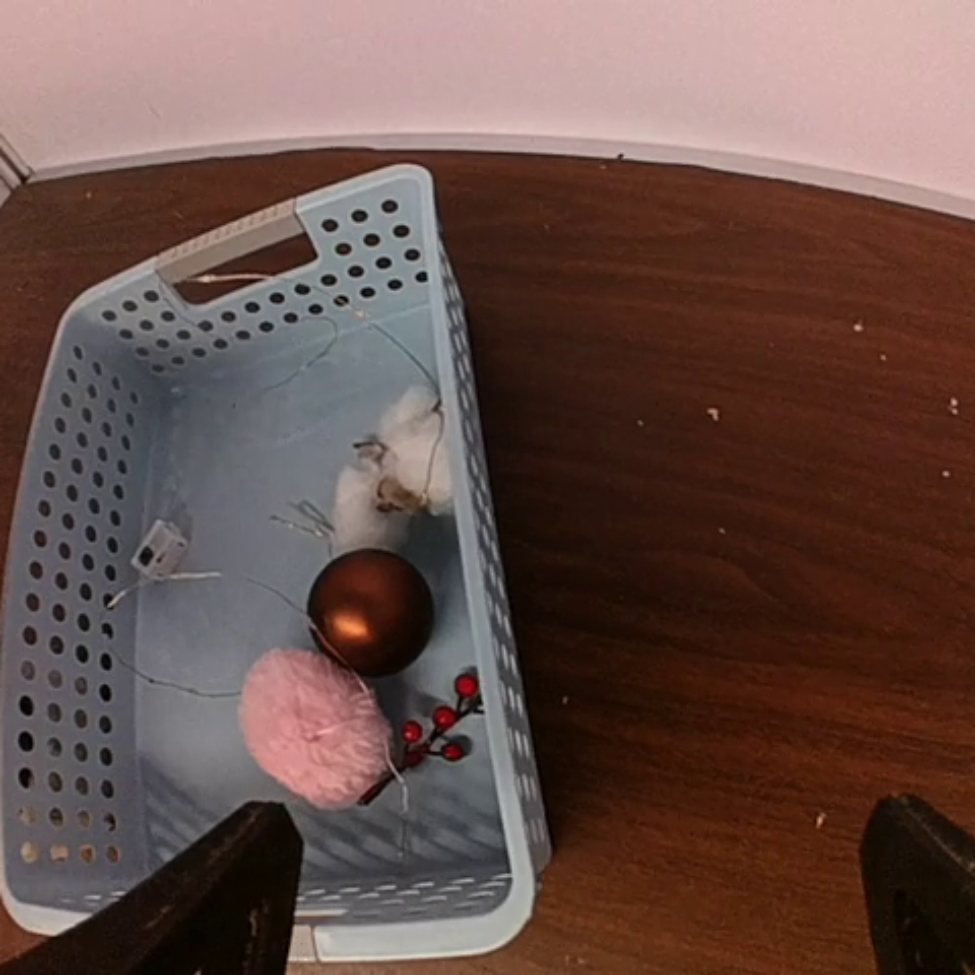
Query: Tapping the pink pompom on its right edge sends it which way, away from the centre or toward the centre of the image?
Result: away from the centre
Query: A crop window starts centred on the image; to bring it closer to the pink pompom, should it slide left or right?
Result: left
Query: In OpenGL-style texture coordinates with v = 0 at the bottom of the image, which has the smaller v, the white tuft or the red berry sprig?
Result: the red berry sprig
